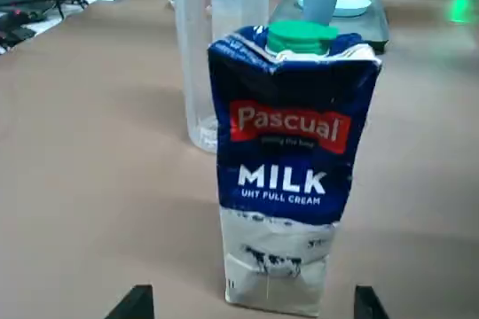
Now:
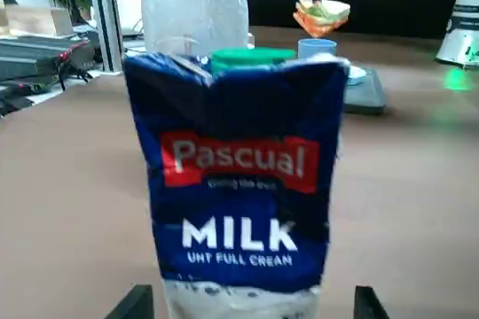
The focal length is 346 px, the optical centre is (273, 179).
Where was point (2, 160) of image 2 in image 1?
[25, 96]
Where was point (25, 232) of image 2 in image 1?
[69, 164]
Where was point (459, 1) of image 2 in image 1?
out of view
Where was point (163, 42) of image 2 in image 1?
out of view
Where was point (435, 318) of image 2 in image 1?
[423, 235]
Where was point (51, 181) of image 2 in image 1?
[79, 116]
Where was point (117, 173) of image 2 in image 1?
[138, 108]
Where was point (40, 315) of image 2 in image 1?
[103, 233]
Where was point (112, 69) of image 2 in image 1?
out of view
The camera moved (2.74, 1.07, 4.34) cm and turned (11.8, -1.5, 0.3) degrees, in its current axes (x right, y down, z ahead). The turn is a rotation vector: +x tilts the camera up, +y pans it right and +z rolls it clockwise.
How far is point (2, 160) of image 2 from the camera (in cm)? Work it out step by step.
Same point in image 1: (25, 96)
Lens distortion: small
Without the rotation = (25, 96) rotated by (-11.8, 1.5, -0.3) degrees = (45, 171)
Disparity in x = 45 − 2 = 43 px
Pixels from centre = 45 − 273 = -228 px
Depth = (focal length × move right − pixels from centre × move ahead) ÷ disparity = (346 × 2.74 − (-228) × 4.34) ÷ 43 = (948.04 − (-989.52)) ÷ 43 = 1937.56 ÷ 43 = 45.1 cm
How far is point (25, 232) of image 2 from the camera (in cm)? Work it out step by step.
Same point in image 1: (69, 164)
Lens distortion: small
Without the rotation = (69, 164) rotated by (-11.8, 1.5, -0.3) degrees = (79, 237)
Disparity in x = 79 − 25 = 54 px
Pixels from centre = 79 − 273 = -194 px
Depth = (focal length × move right − pixels from centre × move ahead) ÷ disparity = (346 × 2.74 − (-194) × 4.34) ÷ 54 = (948.04 − (-841.96)) ÷ 54 = 1790 ÷ 54 = 33.1 cm
